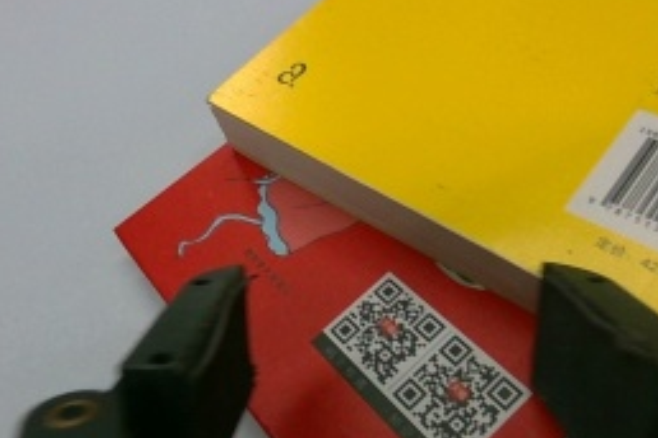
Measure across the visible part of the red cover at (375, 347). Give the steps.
Actual span: about 5.3 cm
Opposite edges: (267, 432), (461, 282)
Span in pixels = sqrt((461 - 267)^2 + (432 - 282)^2) = 245 px
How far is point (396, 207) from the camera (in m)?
0.115
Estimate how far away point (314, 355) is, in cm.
12.2
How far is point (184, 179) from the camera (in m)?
0.163
